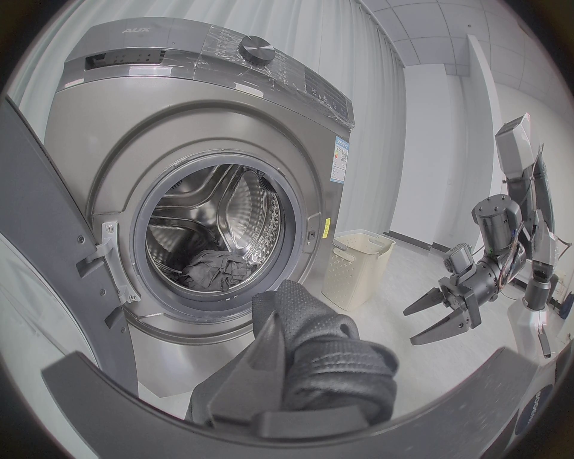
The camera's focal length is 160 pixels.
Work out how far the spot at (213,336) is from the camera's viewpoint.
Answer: about 28.9 centimetres
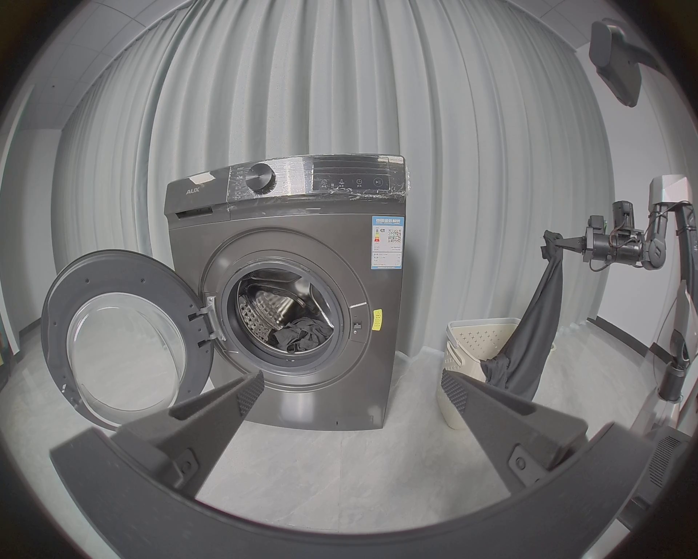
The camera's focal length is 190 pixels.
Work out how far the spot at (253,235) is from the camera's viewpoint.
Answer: about 38.7 centimetres
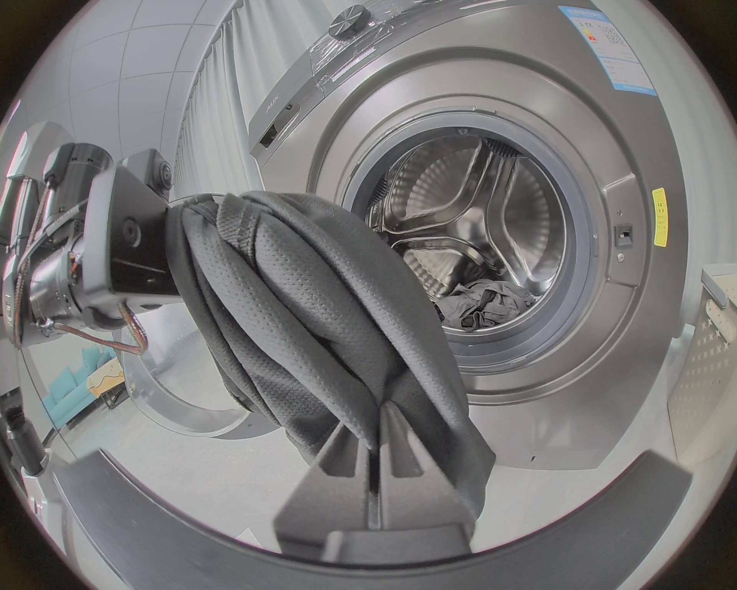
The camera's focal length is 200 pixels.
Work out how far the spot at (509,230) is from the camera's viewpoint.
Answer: about 39.1 centimetres
